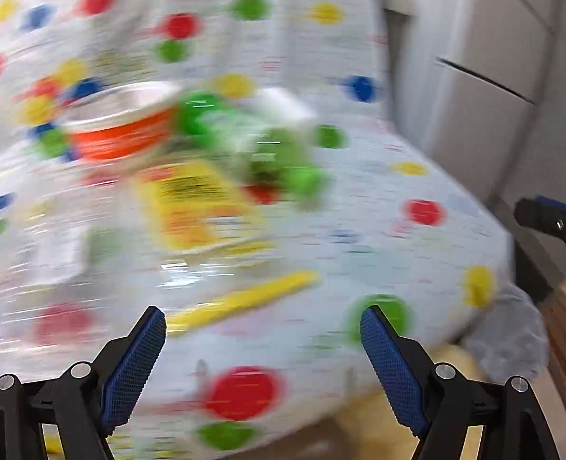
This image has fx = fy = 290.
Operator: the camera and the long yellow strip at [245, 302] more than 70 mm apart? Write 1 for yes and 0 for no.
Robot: 1
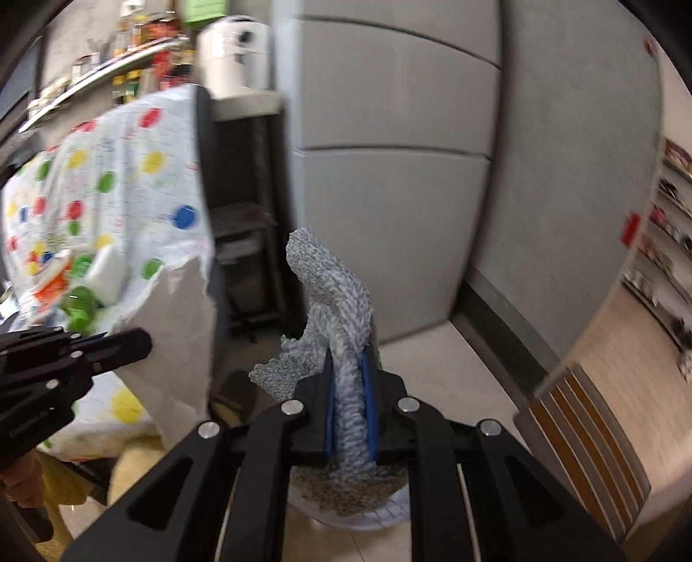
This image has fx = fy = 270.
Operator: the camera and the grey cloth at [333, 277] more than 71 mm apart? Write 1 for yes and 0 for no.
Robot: 1
